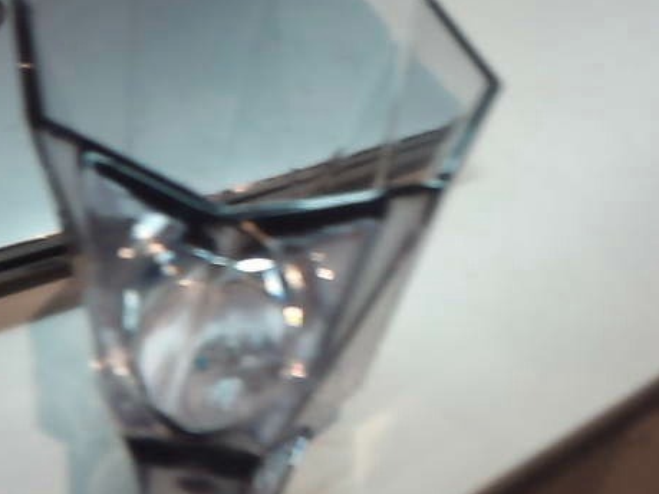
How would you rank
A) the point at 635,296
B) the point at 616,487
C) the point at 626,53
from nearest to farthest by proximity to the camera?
1. the point at 616,487
2. the point at 635,296
3. the point at 626,53

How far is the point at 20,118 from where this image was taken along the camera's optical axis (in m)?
0.204

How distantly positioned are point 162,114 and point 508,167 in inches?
5.30

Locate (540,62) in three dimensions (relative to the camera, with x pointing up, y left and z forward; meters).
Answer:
(0.087, -0.099, 0.318)

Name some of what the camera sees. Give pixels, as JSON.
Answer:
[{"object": "water cup", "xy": [241, 256]}]

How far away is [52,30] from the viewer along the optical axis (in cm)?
23.5

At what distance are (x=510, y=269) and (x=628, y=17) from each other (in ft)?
0.696

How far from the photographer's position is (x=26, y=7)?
24.1cm

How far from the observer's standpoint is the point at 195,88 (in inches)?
9.03

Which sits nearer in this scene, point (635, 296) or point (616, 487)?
point (616, 487)

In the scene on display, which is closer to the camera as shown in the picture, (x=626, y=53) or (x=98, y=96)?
(x=98, y=96)

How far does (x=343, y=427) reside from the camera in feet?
0.577

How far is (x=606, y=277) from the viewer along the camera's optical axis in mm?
231

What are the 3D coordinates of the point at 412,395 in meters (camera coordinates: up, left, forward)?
(-0.043, -0.024, 0.186)

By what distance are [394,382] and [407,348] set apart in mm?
13

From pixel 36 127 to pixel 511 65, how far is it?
212mm

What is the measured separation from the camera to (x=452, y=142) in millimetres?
253

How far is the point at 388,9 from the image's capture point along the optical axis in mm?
327
